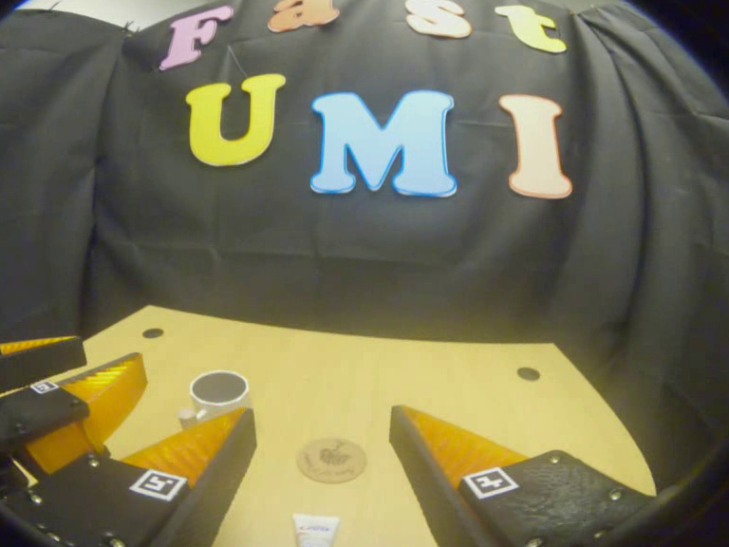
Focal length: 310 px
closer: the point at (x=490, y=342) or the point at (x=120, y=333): point at (x=120, y=333)
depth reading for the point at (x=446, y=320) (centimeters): 74.1
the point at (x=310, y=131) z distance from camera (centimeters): 68.3
